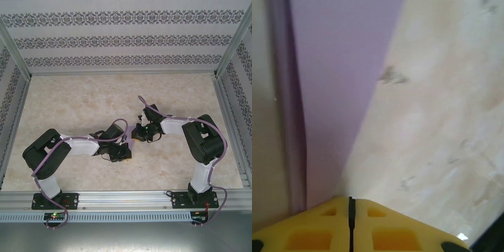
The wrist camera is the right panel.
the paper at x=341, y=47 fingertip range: 5.7 cm
